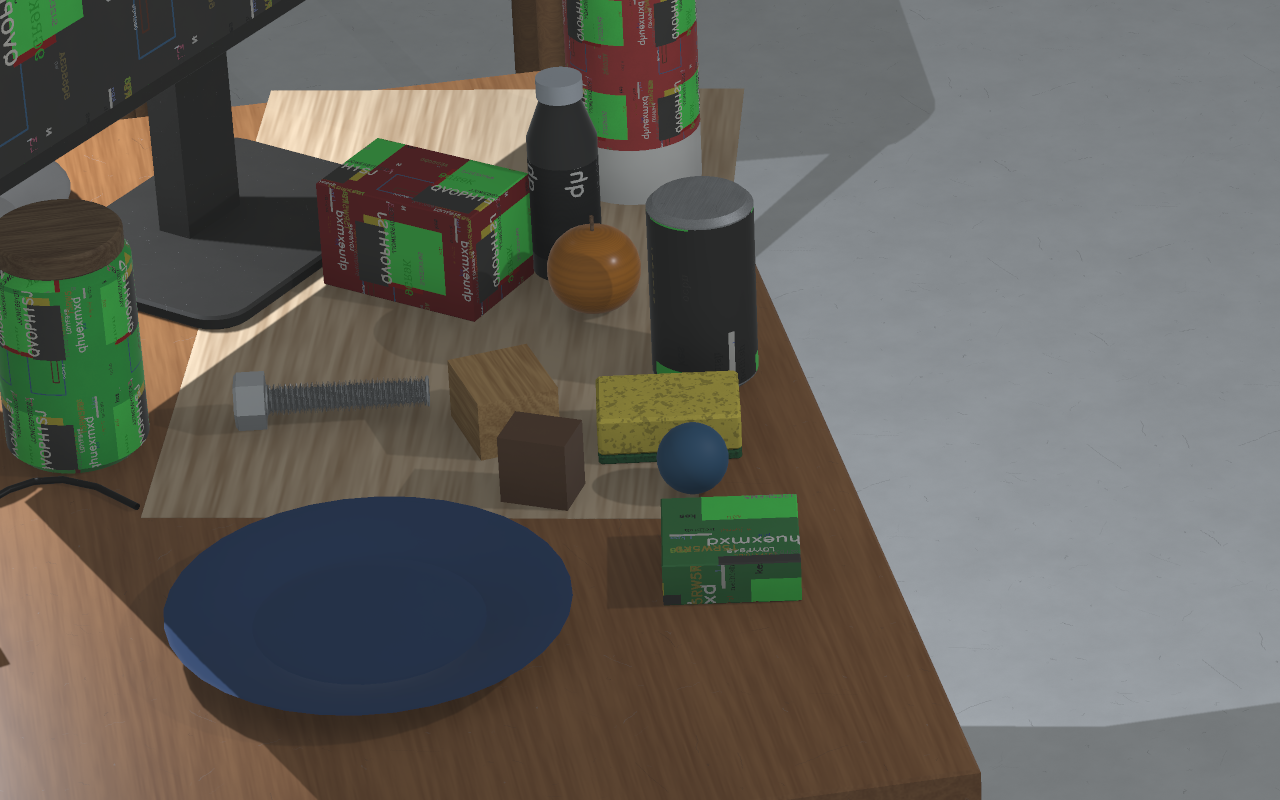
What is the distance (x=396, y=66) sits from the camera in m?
4.940

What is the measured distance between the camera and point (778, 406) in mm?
2931

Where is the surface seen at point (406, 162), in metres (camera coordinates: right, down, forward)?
(-0.150, -0.153, 3.074)

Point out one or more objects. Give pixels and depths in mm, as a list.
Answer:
- monitor [206,182]: 3132 mm
- sponge [661,409]: 2872 mm

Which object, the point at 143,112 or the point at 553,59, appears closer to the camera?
the point at 553,59

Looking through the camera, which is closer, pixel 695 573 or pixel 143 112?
pixel 695 573

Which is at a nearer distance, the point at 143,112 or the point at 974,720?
the point at 974,720

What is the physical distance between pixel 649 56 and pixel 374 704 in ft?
2.104

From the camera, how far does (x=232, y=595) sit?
2.748 metres

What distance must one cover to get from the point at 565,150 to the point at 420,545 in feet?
1.158

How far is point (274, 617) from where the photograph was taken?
2736 millimetres

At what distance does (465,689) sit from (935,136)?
2188 millimetres

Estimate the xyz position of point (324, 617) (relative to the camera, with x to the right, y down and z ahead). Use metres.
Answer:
(-0.181, 0.124, 2.734)

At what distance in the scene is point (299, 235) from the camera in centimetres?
313.0

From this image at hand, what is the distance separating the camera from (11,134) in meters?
2.926

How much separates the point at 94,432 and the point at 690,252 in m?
0.376

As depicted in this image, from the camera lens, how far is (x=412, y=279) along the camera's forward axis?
3.049 m

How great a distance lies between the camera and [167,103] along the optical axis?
3087 mm
